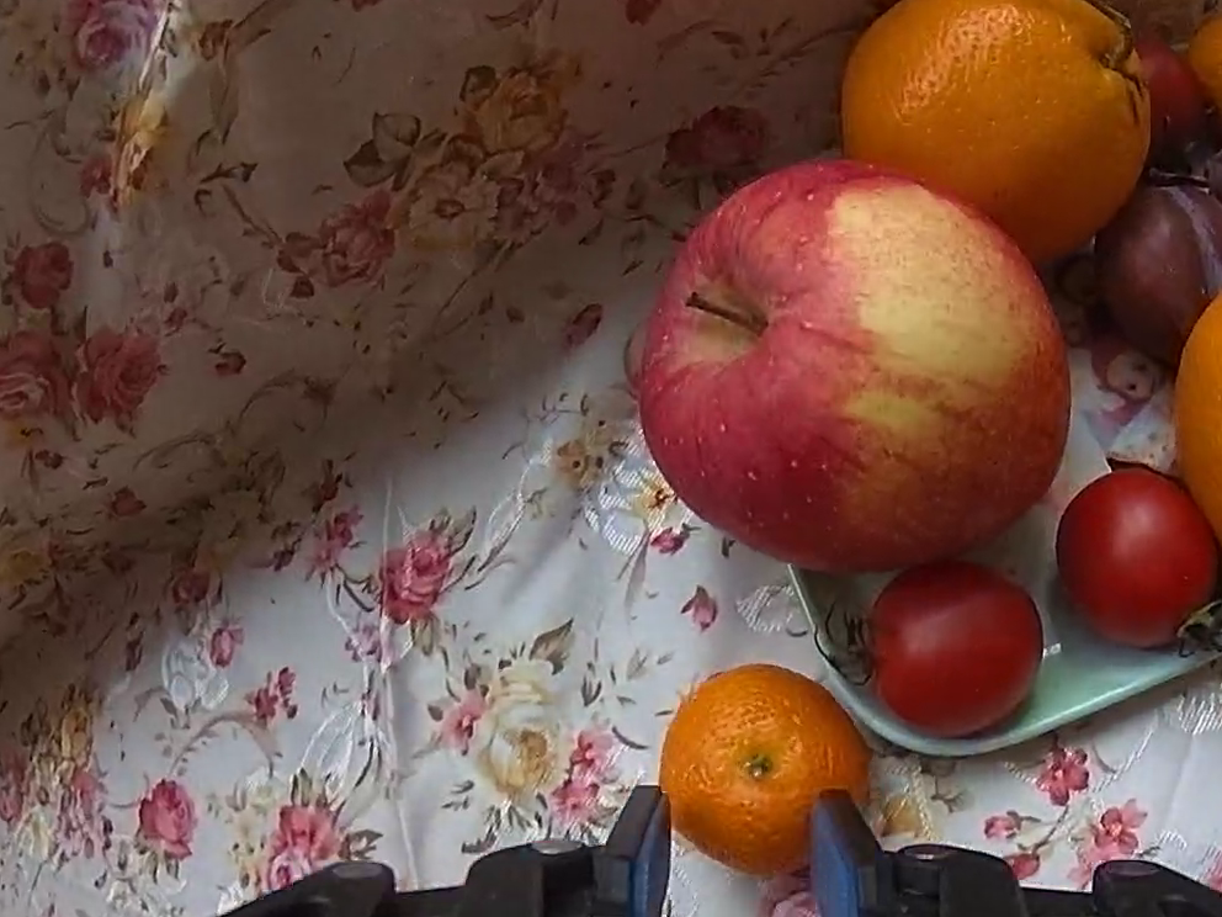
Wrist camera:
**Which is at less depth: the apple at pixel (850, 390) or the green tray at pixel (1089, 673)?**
The apple

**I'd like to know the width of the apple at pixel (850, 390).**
7.7 cm

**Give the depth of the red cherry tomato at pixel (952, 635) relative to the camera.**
16.4 cm

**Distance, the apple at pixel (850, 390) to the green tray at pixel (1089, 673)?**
8.5 cm

